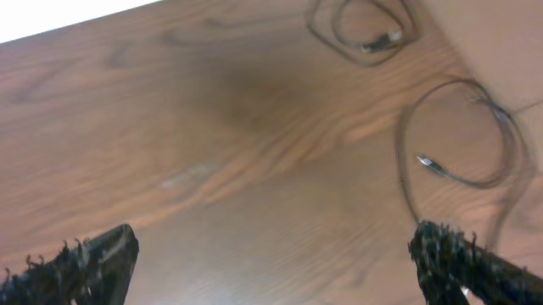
Operator: Depth reading at point (426, 288)? No need to be exact. Don't use digits.
Robot: Nine centimetres
Operator: Depth reading at point (455, 68)? No need to be exact. Don't use digits.
Robot: Forty-seven centimetres
Operator: Depth reading at point (422, 284)? No need to be exact. Don't use digits.
Robot: Nine centimetres
Operator: Depth reading at point (92, 191)? No need to be exact. Don't use digits.
Robot: Thirty-seven centimetres
Operator: Depth reading at point (352, 246)? No need to be exact. Don't use digits.
Robot: Thirty-seven centimetres
